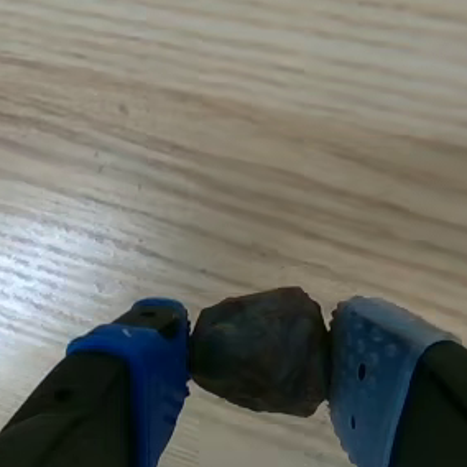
Operator: I need the width of the small dark lumpy rock @ (x=258, y=344).
1) 60 millimeters 2) 29 millimeters 3) 14 millimeters 4) 126 millimeters
Robot: 2
Operator: Please report the distance between the lens and the small dark lumpy rock @ (x=258, y=344).
1) 86 millimeters 2) 56 millimeters 3) 36 millimeters 4) 132 millimeters
Robot: 4
